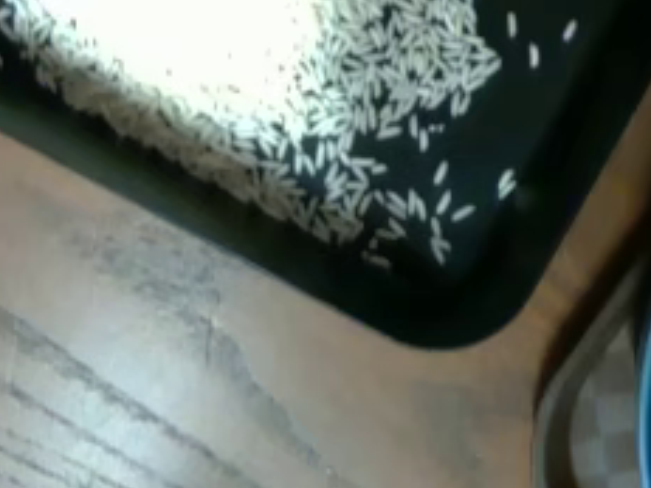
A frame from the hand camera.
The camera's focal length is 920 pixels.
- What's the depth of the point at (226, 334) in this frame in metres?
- about 0.265 meters
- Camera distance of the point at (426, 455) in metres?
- about 0.267 meters
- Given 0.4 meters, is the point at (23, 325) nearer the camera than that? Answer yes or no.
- yes
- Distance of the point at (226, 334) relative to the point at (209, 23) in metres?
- about 0.085 meters
